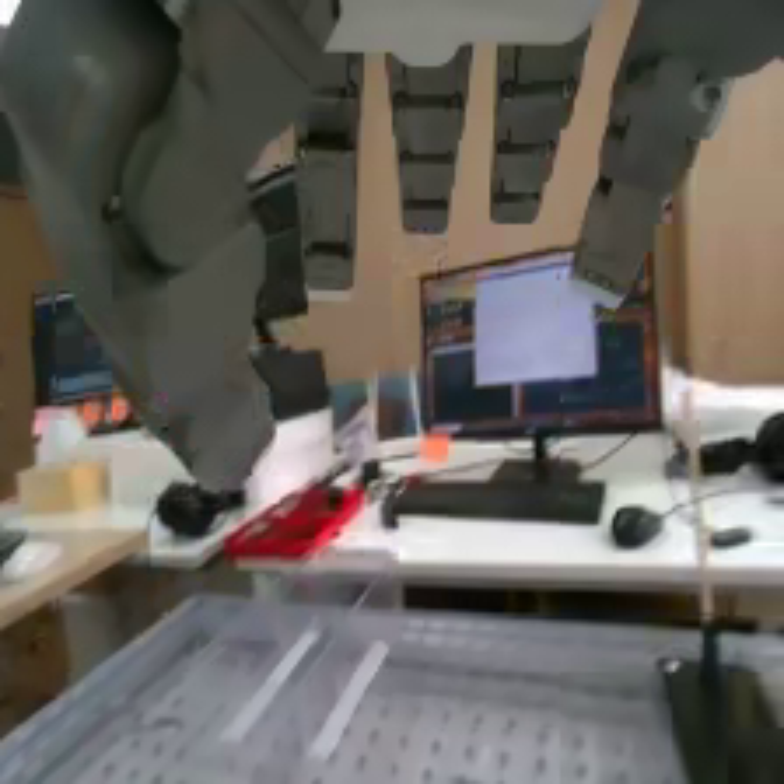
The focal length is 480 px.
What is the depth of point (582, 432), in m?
1.039
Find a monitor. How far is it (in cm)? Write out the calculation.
Pixel: (509, 348)
Opposite edges: (425, 348), (656, 337)
Span in the image = sqrt((656 - 425)**2 + (348 - 337)**2) = 231 px
Real span ~ 51.1 cm
Depth = focal length * real span / span in the image = 480 * 51.1 / 231 = 106.2 cm
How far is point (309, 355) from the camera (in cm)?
148.2
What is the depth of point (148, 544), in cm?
108.1
